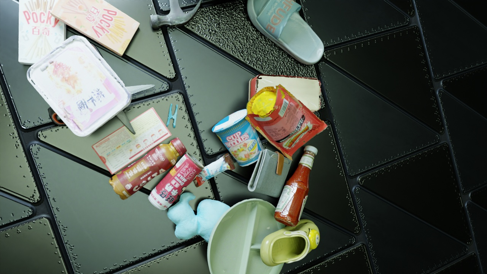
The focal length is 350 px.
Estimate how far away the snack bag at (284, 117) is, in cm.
81.7
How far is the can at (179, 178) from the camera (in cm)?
78.4
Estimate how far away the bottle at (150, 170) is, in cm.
77.5
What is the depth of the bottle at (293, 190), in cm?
86.3
